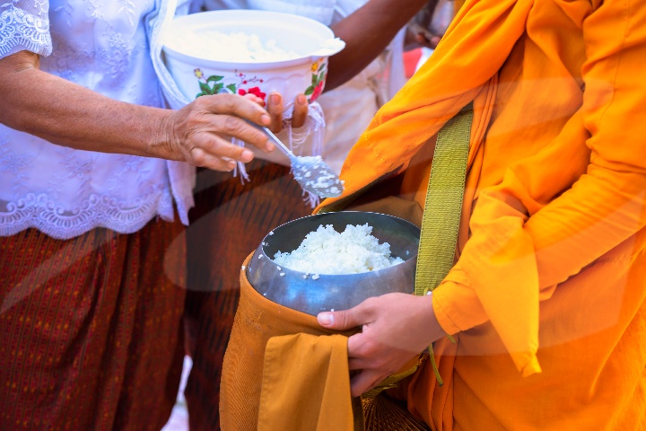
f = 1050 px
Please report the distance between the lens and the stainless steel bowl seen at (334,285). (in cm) 121.9 centimetres
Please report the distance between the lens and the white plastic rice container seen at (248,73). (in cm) 150.7 centimetres
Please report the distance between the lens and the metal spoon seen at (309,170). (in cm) 135.7 centimetres
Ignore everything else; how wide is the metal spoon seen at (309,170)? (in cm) 4.5 centimetres
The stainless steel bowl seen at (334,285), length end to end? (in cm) 20.2 centimetres
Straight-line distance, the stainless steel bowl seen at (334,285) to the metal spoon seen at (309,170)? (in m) 0.199 metres
